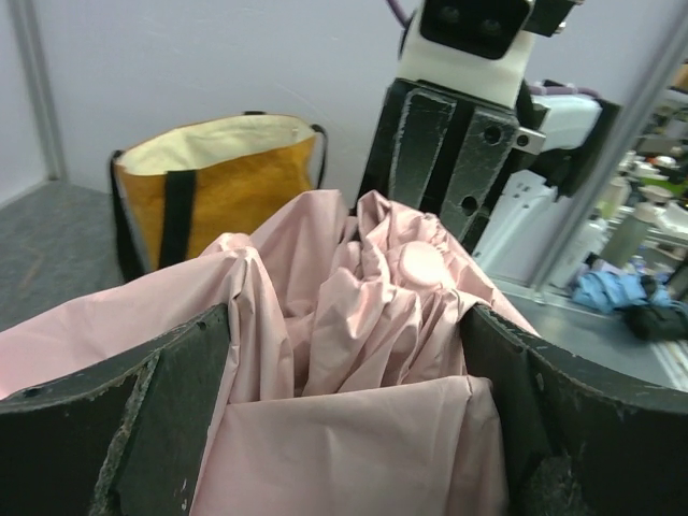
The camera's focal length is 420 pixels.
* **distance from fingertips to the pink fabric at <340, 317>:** 1.7 cm
